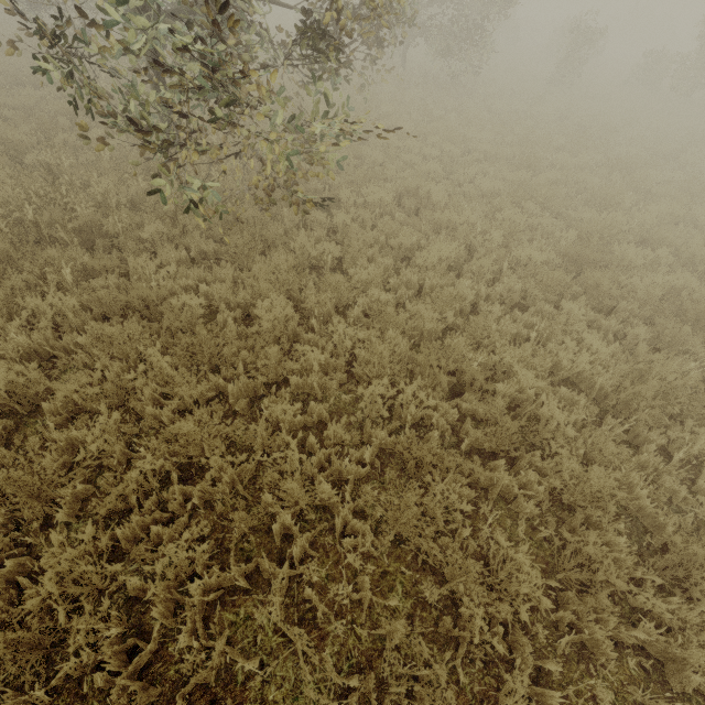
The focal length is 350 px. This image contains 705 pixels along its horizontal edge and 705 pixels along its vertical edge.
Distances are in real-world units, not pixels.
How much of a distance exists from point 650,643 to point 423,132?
12887mm

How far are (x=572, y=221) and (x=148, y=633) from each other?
10464 mm

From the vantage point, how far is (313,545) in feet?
11.2

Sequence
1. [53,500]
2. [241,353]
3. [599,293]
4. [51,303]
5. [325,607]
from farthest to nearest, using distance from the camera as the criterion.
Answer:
[599,293], [51,303], [241,353], [53,500], [325,607]

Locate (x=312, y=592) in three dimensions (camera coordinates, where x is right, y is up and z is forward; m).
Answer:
(-0.36, -2.15, 3.17)

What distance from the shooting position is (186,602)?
2.85 metres

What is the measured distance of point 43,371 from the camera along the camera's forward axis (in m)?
4.54

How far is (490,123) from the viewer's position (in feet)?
44.3

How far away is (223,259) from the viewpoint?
6523 millimetres

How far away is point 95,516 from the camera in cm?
325

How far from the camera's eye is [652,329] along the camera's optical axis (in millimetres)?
5547

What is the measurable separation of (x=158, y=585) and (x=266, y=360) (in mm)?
2354

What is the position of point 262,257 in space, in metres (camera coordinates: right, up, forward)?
(-1.55, 1.64, 6.07)

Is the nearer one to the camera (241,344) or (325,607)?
(325,607)

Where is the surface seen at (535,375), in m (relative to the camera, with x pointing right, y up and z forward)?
(2.49, -0.31, 4.78)

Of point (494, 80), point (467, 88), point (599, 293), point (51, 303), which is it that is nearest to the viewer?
point (51, 303)

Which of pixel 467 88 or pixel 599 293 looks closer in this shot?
pixel 599 293

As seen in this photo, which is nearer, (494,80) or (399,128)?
(399,128)

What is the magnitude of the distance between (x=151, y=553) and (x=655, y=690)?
14.5ft

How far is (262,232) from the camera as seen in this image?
630 cm

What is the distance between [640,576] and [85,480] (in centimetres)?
547

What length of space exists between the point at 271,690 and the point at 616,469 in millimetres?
4118

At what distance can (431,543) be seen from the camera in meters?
3.09
